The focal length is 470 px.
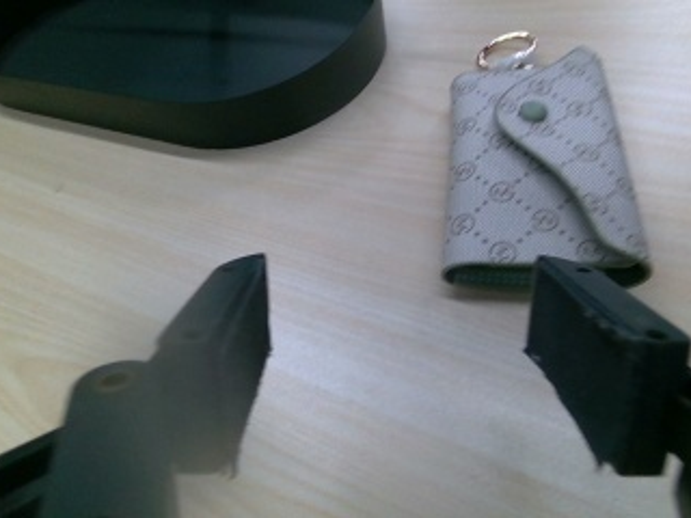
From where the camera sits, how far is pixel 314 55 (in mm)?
265

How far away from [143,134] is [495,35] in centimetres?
19.7

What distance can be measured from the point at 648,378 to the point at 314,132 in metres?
0.19

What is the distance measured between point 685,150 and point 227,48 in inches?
9.75

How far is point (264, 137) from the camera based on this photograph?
23.2 centimetres

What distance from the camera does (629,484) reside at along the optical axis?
12.7cm

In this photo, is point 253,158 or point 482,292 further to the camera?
point 253,158

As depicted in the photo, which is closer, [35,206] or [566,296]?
[566,296]

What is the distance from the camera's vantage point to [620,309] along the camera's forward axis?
72 millimetres

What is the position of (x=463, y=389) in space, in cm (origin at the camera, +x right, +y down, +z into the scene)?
(3.8, 4.2, 15.0)

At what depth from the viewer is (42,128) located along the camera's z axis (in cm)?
27.9

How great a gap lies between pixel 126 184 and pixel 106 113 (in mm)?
46

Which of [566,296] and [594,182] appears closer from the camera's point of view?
[566,296]

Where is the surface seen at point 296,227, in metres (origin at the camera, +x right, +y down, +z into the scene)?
(-0.020, -0.013, 0.200)

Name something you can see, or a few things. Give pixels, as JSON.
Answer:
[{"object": "small ring", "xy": [484, 55]}]

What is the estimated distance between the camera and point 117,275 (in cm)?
20.4

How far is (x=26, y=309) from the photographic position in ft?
0.67

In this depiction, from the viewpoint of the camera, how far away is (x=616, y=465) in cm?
7.1
